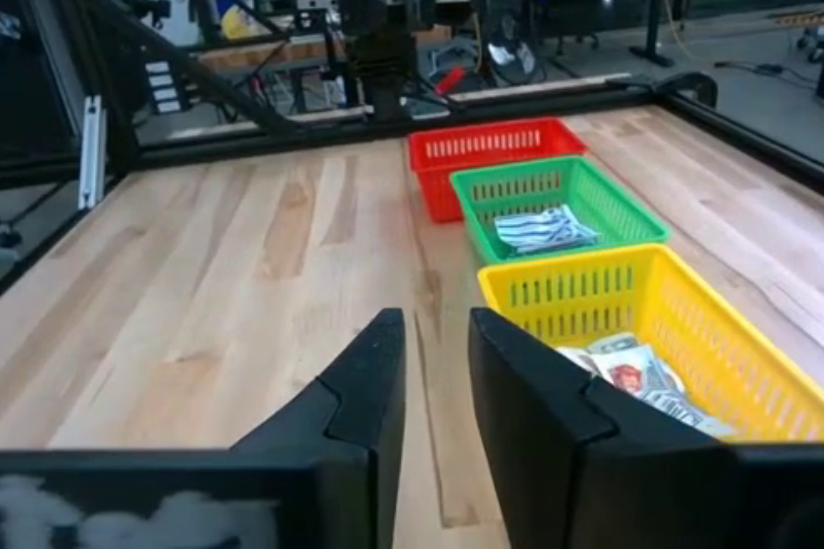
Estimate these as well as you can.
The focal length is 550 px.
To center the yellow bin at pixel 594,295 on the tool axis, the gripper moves 11 cm to the right and 9 cm down.
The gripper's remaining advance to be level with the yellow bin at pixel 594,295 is 20 cm.
